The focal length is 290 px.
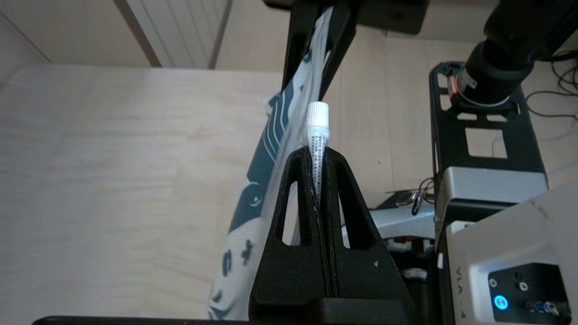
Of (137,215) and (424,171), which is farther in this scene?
(424,171)

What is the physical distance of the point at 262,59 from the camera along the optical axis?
1414mm

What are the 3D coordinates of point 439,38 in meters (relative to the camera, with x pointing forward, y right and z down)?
(1.371, 0.708, -0.598)

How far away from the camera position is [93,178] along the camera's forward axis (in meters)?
0.283

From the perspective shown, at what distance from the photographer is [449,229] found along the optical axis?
421 mm

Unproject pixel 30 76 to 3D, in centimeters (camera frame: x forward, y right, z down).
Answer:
(33.8, -30.1, -10.3)

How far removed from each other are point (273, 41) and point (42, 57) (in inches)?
49.06

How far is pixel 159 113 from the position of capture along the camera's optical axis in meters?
0.314

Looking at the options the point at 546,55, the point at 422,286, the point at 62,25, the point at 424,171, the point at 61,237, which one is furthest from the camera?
the point at 424,171

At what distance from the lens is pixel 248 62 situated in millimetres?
1410

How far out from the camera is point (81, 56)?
33.5 centimetres

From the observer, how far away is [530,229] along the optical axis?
0.255 metres

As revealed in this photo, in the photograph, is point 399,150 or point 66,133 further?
point 399,150

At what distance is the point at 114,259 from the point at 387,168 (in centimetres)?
99.8

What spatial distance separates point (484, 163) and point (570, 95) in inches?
51.26

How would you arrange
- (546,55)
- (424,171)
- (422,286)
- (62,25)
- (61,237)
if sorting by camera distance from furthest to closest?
(424,171) → (422,286) → (546,55) → (62,25) → (61,237)

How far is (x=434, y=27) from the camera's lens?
1.314 meters

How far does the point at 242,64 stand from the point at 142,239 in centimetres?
127.8

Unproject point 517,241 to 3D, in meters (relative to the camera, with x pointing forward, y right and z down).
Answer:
(0.272, 0.215, 0.072)

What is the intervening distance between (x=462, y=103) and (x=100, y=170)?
1.737 ft

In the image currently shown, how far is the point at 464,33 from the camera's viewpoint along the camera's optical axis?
4.391 ft

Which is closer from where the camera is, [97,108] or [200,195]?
[200,195]

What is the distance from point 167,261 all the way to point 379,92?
1.181 metres
